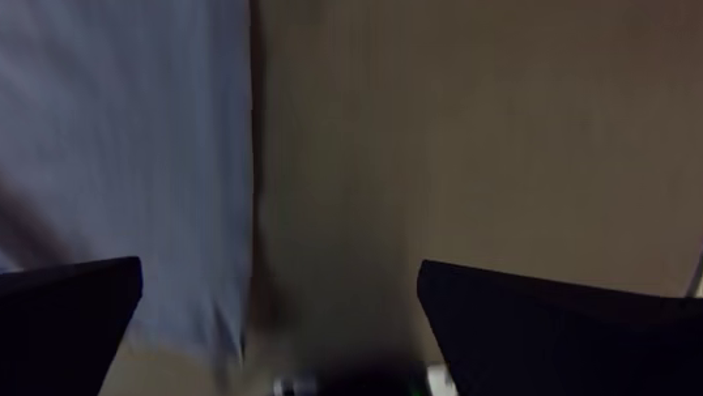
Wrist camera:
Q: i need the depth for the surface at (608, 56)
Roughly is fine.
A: 8 inches
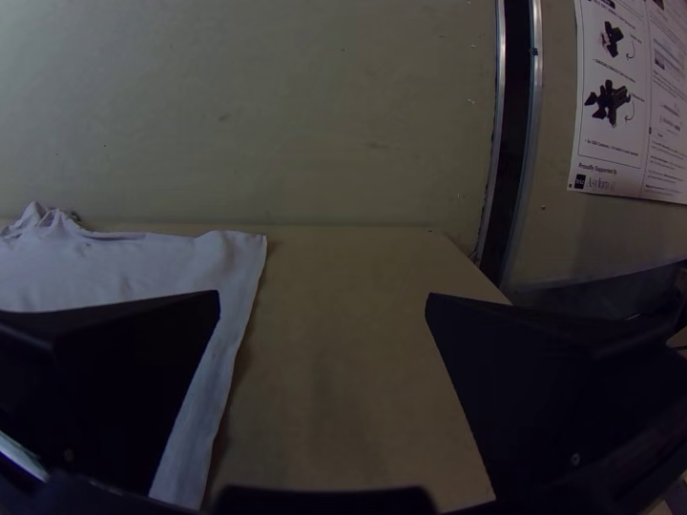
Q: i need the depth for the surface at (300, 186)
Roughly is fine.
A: 22 inches
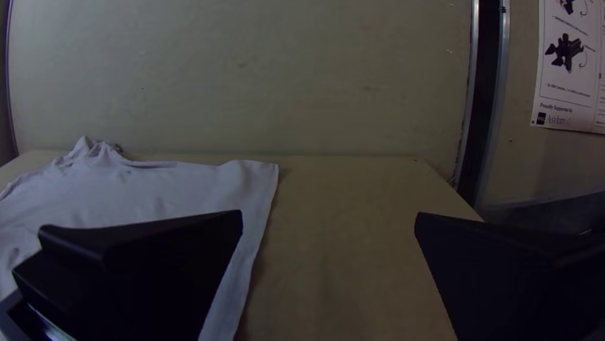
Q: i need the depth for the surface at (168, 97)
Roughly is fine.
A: 21 inches
